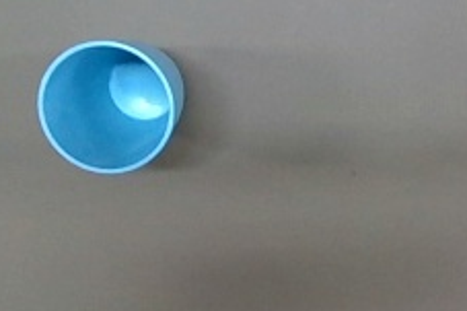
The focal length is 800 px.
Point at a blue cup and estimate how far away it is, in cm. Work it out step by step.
Position in the image: (112, 99)
Opposite edges: (111, 42), (111, 174)
Apparent size = 174 - 42 = 132 px
Real size: about 8.9 cm
Distance from the camera = focal length * real size / apparent size = 800 * 8.9 / 132 = 53.9 cm
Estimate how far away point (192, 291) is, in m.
0.606
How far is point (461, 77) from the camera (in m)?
0.568
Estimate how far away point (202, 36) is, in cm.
55.4
